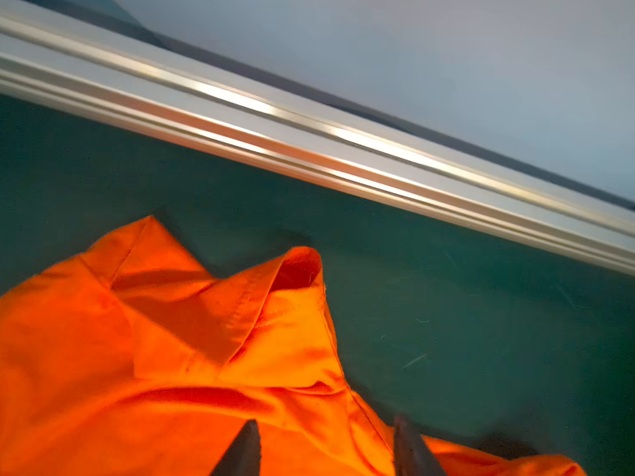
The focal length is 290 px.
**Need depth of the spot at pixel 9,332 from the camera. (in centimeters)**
18.1 cm.

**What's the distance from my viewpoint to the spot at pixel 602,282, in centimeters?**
28.3 cm.

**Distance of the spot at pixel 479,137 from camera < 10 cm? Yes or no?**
No.

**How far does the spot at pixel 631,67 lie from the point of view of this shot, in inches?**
5.6 in.

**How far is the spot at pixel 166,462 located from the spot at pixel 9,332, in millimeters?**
121 mm.

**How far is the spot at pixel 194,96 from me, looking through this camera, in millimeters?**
160 mm.

